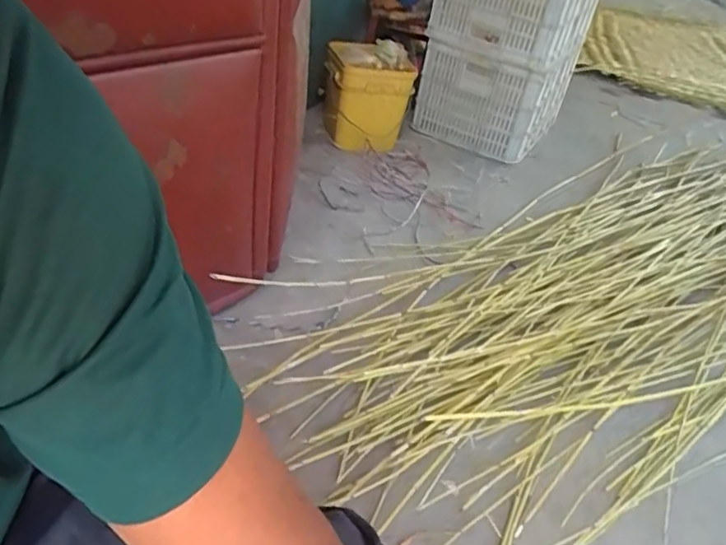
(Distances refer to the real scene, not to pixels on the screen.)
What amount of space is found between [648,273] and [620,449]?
521 millimetres

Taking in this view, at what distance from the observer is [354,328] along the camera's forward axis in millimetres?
1124

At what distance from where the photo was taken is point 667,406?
3.667 feet

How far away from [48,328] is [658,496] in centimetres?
103.6

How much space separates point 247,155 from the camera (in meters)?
1.003

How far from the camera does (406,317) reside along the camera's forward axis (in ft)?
3.730

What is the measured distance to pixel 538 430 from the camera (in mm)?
1028

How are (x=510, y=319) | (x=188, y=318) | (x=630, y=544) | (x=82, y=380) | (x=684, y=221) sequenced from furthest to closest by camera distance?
(x=684, y=221)
(x=510, y=319)
(x=630, y=544)
(x=188, y=318)
(x=82, y=380)

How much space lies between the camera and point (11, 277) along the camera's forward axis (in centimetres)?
20.4

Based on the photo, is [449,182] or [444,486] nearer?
[444,486]

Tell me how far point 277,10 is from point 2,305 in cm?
84.8

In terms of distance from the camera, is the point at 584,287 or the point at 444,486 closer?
the point at 444,486

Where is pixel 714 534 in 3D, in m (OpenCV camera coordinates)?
(0.583, 0.435, 0.981)

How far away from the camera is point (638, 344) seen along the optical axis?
122.7 cm

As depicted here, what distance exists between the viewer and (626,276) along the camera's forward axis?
132.7 cm

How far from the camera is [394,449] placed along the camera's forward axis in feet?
3.176

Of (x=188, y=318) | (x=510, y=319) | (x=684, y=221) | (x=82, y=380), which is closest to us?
(x=82, y=380)

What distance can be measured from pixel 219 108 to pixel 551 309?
0.771m

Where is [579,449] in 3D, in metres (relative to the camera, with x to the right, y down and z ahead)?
(0.369, 0.302, 1.010)

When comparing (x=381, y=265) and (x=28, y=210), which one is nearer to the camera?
(x=28, y=210)

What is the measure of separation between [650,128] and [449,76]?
1.143m

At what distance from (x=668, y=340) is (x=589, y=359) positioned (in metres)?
0.231

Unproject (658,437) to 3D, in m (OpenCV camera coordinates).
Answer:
(0.530, 0.297, 1.062)
